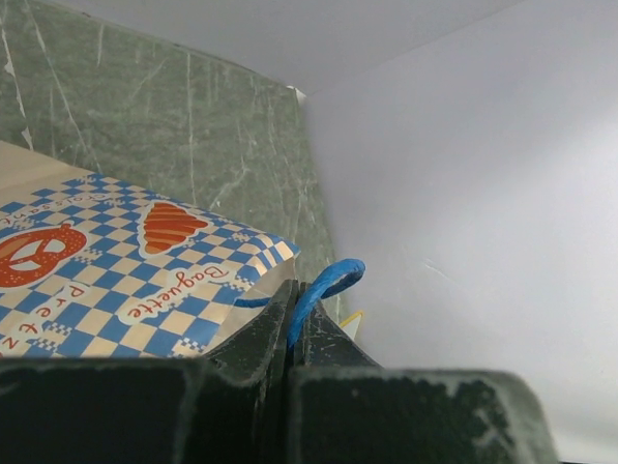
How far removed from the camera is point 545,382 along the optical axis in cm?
79.6

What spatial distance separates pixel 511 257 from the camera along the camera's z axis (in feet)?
2.617

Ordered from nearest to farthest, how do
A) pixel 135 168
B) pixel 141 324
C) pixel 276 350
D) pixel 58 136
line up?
pixel 276 350, pixel 141 324, pixel 58 136, pixel 135 168

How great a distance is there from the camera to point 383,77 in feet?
2.909

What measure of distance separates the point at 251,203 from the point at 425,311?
1.527 feet

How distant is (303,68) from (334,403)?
89.1 centimetres

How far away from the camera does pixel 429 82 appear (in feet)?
2.751

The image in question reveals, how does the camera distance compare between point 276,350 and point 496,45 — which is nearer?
point 276,350

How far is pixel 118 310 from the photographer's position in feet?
0.594

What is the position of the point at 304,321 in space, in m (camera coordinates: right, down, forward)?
(-0.001, 0.023, 0.104)

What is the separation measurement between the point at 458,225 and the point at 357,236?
232 mm

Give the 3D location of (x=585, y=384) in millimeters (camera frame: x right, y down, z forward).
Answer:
(537, 296, 761)

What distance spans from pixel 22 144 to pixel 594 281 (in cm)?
90.1

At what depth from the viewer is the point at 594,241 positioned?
2.372 ft

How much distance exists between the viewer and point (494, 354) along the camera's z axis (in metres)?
0.839

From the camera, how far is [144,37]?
594 millimetres

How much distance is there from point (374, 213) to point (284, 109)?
0.307 meters

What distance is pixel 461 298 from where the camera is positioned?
0.858 metres

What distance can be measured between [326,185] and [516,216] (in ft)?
1.392

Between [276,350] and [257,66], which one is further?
[257,66]

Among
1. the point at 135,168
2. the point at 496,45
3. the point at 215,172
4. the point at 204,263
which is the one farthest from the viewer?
the point at 496,45

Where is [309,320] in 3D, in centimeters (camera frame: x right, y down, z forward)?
(0.0, 2.3, 10.4)

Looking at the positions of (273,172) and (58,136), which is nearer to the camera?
(58,136)
